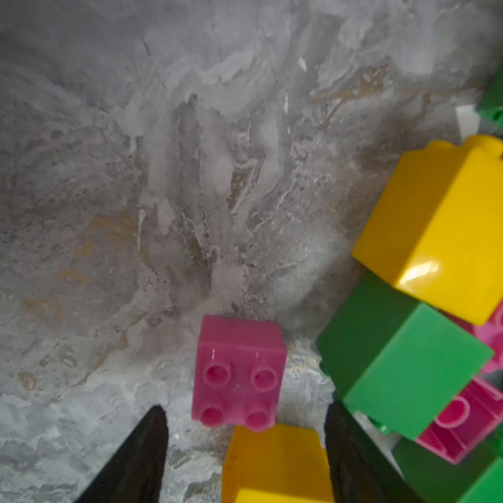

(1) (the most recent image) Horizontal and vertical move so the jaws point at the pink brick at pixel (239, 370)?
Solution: 0.1cm to the left and 1.0cm up
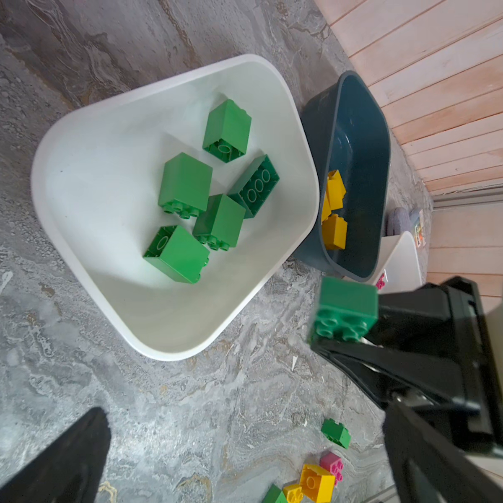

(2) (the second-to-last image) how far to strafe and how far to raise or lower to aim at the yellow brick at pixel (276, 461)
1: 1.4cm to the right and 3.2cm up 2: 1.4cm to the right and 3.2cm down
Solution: 2
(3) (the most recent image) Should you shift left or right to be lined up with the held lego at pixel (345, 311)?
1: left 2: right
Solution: 2
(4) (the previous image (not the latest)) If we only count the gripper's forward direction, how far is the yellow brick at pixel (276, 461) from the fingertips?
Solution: 0.6cm
